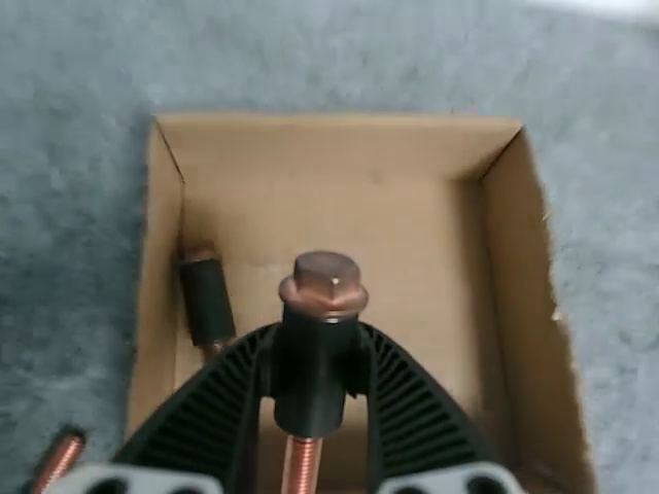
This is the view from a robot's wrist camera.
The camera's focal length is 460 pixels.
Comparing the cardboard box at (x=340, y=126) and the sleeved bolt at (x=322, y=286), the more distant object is the cardboard box.
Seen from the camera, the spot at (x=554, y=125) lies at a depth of 263 mm.
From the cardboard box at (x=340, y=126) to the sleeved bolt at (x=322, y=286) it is 98 mm.
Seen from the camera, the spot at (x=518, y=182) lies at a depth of 206 mm.
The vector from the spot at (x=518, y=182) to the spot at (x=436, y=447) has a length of 152 mm.
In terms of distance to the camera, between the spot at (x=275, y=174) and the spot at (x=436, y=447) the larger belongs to the spot at (x=275, y=174).
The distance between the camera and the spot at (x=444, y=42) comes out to 274 mm.
